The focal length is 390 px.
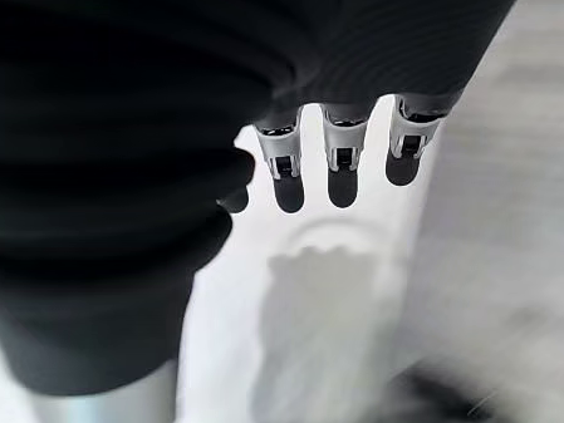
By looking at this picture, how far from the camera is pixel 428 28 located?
0.245 feet

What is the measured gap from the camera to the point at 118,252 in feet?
0.211

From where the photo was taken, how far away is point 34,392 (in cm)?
7.6

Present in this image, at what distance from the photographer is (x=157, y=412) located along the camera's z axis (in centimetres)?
8.8

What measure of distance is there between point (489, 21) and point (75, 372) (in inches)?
3.99

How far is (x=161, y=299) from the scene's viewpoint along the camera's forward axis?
73 millimetres

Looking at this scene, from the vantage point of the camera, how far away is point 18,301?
0.209 feet

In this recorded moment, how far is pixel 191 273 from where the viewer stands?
0.255 feet

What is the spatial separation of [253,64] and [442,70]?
0.157 ft

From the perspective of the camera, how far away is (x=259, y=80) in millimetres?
69

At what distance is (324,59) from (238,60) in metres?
0.025

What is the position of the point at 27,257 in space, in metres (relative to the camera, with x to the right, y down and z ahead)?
(-0.039, 0.007, 0.064)

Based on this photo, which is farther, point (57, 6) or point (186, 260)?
point (186, 260)

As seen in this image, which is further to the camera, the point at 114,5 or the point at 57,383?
the point at 57,383

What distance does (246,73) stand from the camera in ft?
0.214

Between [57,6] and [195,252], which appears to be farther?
[195,252]

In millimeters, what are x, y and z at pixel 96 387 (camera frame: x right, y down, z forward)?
(-34, 33, 75)

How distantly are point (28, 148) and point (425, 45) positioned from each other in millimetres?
71

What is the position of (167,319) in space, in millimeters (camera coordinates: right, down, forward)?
(-22, 21, 79)

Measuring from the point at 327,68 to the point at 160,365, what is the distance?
0.234 feet
